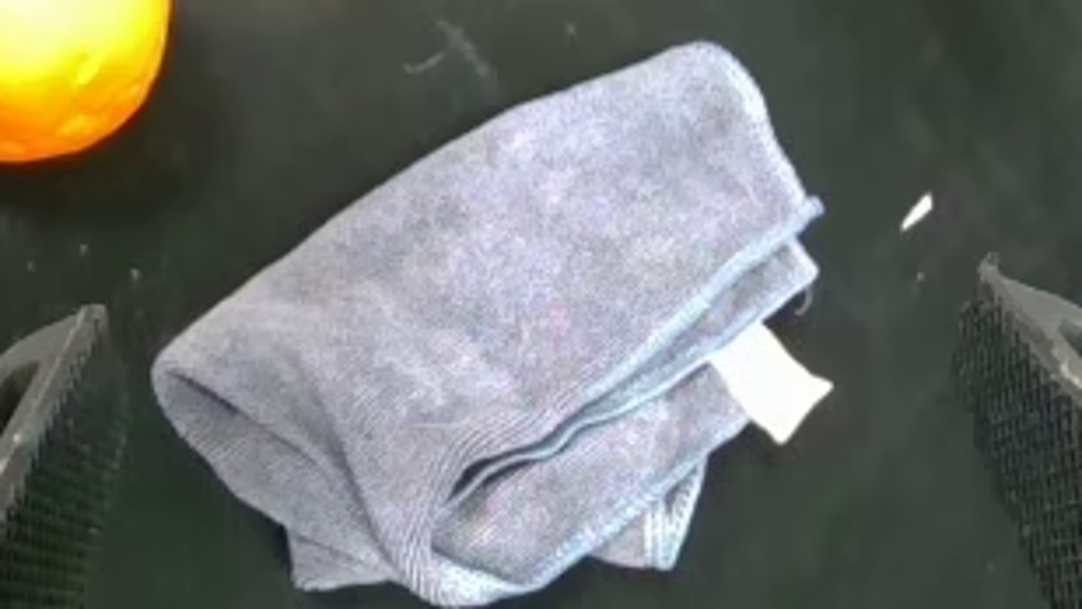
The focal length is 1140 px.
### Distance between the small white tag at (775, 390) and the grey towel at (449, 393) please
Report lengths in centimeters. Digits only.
10.0

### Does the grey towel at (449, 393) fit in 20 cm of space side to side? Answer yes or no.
Yes.

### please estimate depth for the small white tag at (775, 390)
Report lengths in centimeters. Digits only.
30.4

